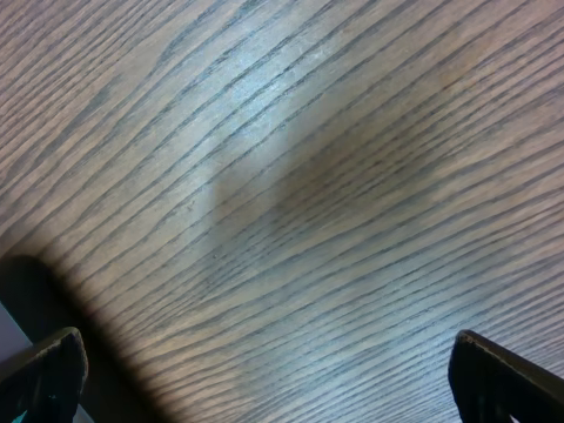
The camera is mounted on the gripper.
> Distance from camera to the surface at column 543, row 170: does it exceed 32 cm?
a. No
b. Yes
a. No
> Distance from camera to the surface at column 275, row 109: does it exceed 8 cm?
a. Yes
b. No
a. Yes
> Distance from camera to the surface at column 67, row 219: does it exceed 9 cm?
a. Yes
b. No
a. Yes
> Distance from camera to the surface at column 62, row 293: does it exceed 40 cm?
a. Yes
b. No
b. No
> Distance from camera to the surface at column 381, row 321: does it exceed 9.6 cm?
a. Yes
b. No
a. Yes
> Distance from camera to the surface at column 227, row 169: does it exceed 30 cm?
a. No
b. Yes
a. No
